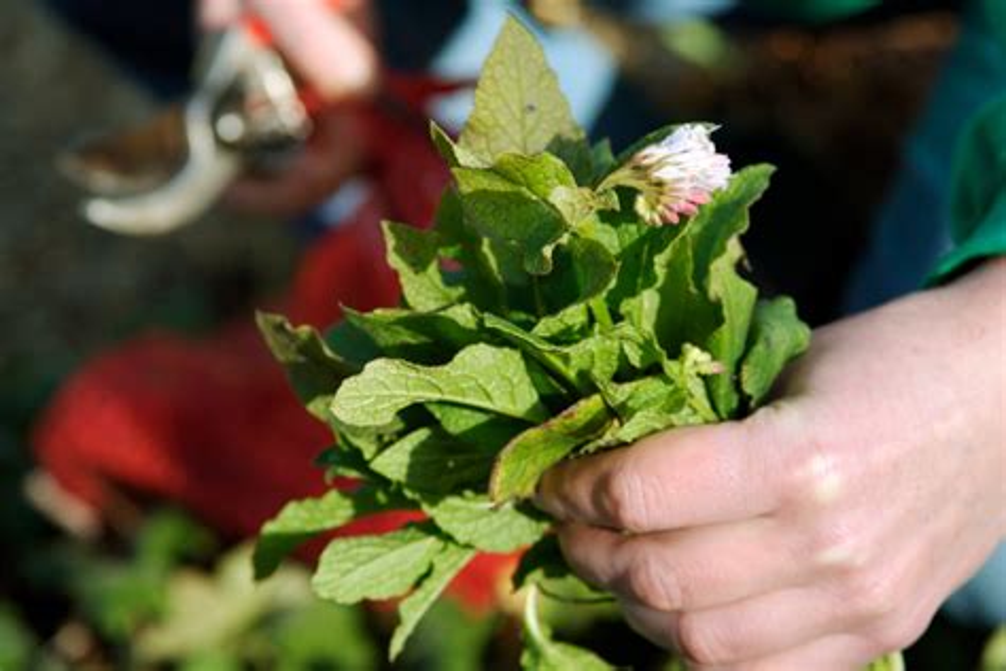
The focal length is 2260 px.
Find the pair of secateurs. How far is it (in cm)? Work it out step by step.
Pixel: (196, 139)
Endpoints: (88, 219), (289, 71)
Size in the image = √((289 − 88)² + (219 − 71)²) = 250 px
Real size ≈ 10.2 cm
Depth = focal length × real size ÷ size in the image = 2260 × 10.2 ÷ 250 = 92.2 cm
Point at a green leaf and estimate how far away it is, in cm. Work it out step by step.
Pixel: (440, 387)
Endpoints: (336, 396), (529, 381)
Size in the image = √((529 − 336)² + (396 − 381)²) = 194 px
Real size ≈ 4.6 cm
Depth = focal length × real size ÷ size in the image = 2260 × 4.6 ÷ 194 = 53.6 cm
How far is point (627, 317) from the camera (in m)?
0.552
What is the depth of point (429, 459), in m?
0.566
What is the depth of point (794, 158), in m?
1.237
